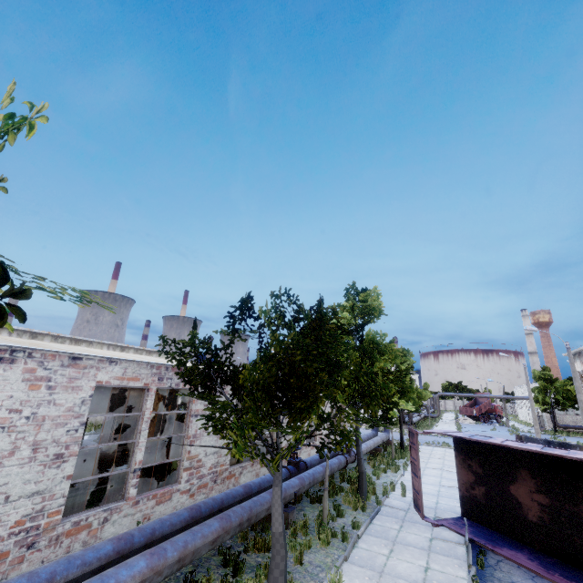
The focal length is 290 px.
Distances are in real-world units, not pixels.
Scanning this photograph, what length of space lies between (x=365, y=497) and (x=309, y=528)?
12.1 feet

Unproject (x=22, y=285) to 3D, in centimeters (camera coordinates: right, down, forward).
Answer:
(-135, -3, 146)

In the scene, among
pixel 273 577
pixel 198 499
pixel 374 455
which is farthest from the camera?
pixel 374 455

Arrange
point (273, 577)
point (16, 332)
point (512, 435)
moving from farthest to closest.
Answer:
1. point (512, 435)
2. point (16, 332)
3. point (273, 577)

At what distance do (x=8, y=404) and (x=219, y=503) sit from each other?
5.94 metres

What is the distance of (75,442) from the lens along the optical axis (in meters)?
7.42

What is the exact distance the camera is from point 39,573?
16.1 feet

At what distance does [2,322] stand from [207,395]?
7136mm

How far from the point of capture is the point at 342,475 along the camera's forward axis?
51.7ft

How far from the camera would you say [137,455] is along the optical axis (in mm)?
8812

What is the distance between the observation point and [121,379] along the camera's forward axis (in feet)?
28.3

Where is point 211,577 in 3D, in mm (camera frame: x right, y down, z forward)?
(-1839, 6611, 6727)

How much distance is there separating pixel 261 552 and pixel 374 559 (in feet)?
10.5

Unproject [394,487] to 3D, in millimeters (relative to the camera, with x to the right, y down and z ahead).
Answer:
(4999, 9491, 14094)

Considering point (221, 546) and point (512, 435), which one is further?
point (512, 435)

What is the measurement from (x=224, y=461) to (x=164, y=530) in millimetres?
5377

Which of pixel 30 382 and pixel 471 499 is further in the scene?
pixel 471 499

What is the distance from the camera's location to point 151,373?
31.2ft

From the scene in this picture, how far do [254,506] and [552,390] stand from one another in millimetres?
56682

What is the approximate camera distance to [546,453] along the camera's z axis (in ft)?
26.5

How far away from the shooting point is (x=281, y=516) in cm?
695

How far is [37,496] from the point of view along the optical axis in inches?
262

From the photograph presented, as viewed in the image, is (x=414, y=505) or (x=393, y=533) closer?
(x=393, y=533)
